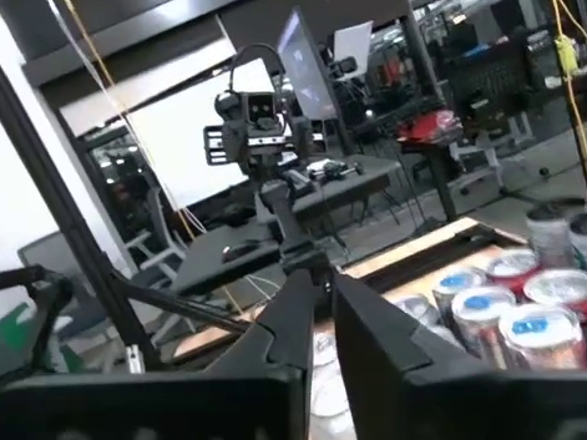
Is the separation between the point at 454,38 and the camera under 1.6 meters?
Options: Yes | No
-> No
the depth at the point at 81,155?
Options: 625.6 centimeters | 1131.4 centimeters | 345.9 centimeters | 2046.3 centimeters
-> 345.9 centimeters
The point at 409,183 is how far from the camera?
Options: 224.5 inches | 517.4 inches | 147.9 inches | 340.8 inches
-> 147.9 inches
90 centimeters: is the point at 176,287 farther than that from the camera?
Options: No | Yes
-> Yes
